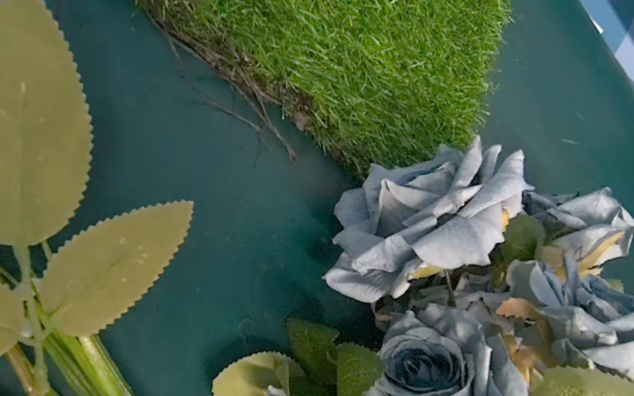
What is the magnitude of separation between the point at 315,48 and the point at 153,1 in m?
0.082

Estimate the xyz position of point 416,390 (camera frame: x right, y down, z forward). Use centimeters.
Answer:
(4.0, 7.4, 21.1)

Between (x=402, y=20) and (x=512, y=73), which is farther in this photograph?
(x=512, y=73)

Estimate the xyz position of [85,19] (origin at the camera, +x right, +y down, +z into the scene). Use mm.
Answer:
(-93, -66, 208)

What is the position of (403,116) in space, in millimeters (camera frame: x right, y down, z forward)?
(48, -42, 296)

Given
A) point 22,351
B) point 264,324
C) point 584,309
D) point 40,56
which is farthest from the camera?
point 264,324

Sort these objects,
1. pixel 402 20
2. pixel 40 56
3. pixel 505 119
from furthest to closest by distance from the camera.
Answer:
pixel 505 119 → pixel 402 20 → pixel 40 56

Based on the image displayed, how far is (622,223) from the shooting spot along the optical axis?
30.7 cm

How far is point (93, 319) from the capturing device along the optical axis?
0.169 meters

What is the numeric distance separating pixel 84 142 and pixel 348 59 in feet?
0.504

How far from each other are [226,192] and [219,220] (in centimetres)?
1.2

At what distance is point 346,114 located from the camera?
272 mm

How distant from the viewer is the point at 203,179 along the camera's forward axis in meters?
0.230

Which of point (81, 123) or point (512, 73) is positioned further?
point (512, 73)

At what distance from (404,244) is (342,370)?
53 mm

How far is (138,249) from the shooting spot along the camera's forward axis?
0.564 ft

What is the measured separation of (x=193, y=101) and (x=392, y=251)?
10.7 cm

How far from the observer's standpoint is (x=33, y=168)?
0.154 m

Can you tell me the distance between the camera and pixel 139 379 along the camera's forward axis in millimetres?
201

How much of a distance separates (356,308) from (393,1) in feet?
0.535

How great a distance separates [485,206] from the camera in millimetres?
213

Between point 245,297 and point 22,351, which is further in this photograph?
point 245,297

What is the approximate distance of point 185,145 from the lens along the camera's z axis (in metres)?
0.227
